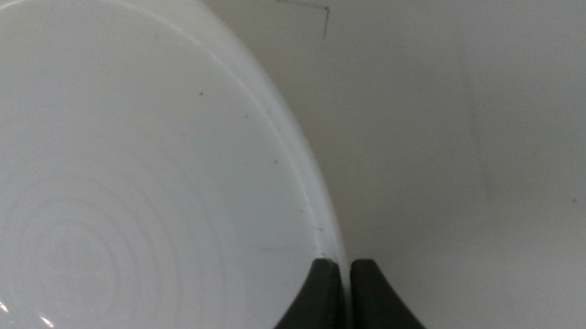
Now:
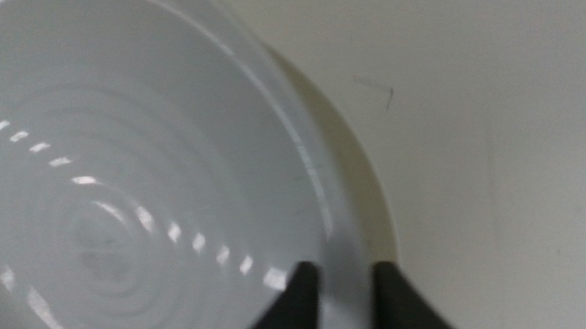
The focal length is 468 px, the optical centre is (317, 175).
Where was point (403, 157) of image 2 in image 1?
[366, 108]
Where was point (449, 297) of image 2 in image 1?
[447, 273]
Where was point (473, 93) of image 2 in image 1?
[442, 11]
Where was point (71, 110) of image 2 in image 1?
out of view
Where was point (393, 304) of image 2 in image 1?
on the gripper
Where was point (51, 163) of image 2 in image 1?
out of view
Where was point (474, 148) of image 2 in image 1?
[453, 82]
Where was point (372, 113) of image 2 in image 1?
[320, 57]
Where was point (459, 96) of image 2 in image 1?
[424, 18]
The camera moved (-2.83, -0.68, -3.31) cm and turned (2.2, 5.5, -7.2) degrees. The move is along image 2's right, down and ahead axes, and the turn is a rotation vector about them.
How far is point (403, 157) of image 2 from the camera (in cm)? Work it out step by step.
Match in image 1: (366, 108)
Lens distortion: small
Without the rotation = (366, 108) rotated by (-2.2, -5.5, 7.2) degrees = (328, 130)
Disparity in x = 328 - 403 = -75 px
Pixels from centre = 328 - 317 = 11 px
Depth = (focal length * move right - pixels from centre * move ahead) / disparity = (468 * (-2.83) - 11 * (-3.31)) / (-75) = (-1324.44 - (-36.41)) / (-75) = -1288.03 / (-75) = 17.2 cm
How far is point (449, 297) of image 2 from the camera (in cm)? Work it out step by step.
Match in image 1: (447, 273)
Lens distortion: small
Without the rotation = (447, 273) rotated by (-2.2, -5.5, 7.2) degrees = (387, 302)
Disparity in x = 387 - 449 = -62 px
Pixels from centre = 387 - 317 = 70 px
Depth = (focal length * move right - pixels from centre * move ahead) / disparity = (468 * (-2.83) - 70 * (-3.31)) / (-62) = (-1324.44 - (-231.7)) / (-62) = -1092.74 / (-62) = 17.6 cm
